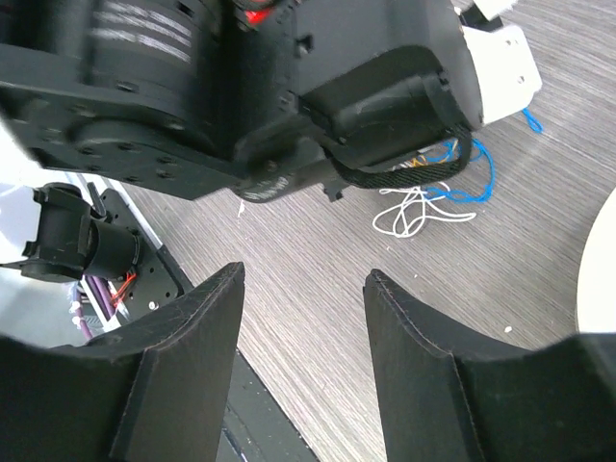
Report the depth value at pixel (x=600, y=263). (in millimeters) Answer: 154 mm
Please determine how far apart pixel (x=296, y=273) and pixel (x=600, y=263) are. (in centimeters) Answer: 25.4 cm
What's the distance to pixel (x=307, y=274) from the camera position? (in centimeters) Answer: 36.4 cm
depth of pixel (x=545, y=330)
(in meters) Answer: 0.277 m
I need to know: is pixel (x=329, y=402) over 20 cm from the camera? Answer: yes
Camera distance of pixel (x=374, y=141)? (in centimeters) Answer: 14.8 cm
